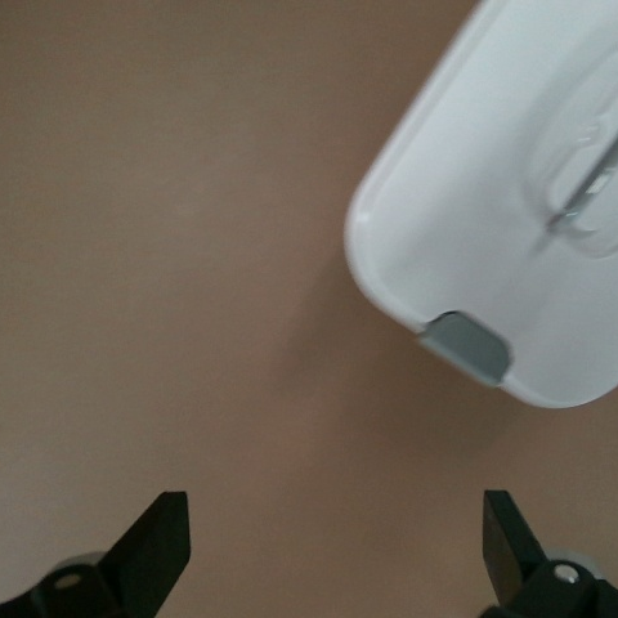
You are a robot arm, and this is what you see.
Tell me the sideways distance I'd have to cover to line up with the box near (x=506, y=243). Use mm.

Around 96mm to the right.

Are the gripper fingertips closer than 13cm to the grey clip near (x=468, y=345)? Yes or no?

No.

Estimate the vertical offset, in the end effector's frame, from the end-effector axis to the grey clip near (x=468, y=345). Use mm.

Shift 30mm up.

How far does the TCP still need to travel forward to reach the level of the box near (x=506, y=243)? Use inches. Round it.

6in ahead.

